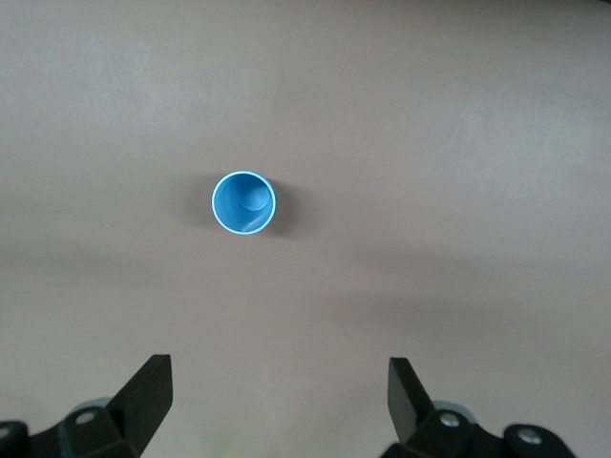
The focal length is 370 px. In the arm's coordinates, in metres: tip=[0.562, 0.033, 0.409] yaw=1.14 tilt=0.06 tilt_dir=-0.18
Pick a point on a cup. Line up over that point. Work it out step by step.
Cup: pixel (243, 201)
Spot straight below the gripper: (294, 223)
Error right in the image ≈ -0.074 m
Error up in the image ≈ 0.035 m
Image right, in the arm's axes = (cos(yaw), sin(yaw)) = (cos(1.14), sin(1.14)) = (0.418, 0.909)
Image up, in the arm's axes = (-sin(yaw), cos(yaw)) = (-0.909, 0.418)
Move = error right × image right + error up × image up = -0.074 × (0.418, 0.909) + 0.035 × (-0.909, 0.418) = (-0.063, -0.053) m
Target = tip + move = (0.562, 0.033) + (-0.063, -0.053) = (0.499, -0.020) m
Length of the move = √((-0.063)² + (-0.053)²) = 0.082 m
Lined up before the move (within 0.02 m)? 0.082 ≥ 0.02, so no
